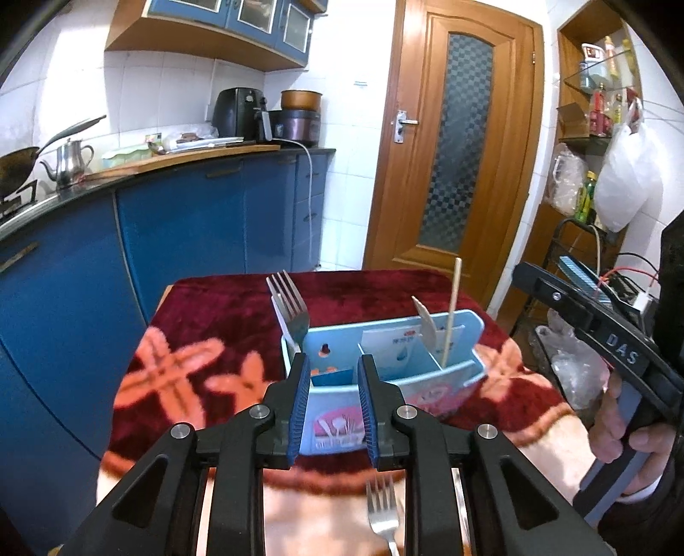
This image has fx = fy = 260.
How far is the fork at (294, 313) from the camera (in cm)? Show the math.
Physical size: about 5.3 cm
Endpoints: (276, 273), (305, 336)
Size in pixels = sqrt((305 - 276)^2 + (336 - 273)^2) = 69 px
Distance from the camera = focal length * physical size / size in pixels = 260 * 5.3 / 69 = 20.0 cm
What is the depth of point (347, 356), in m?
0.230
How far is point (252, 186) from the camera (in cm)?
85.6
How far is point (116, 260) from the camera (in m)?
0.439
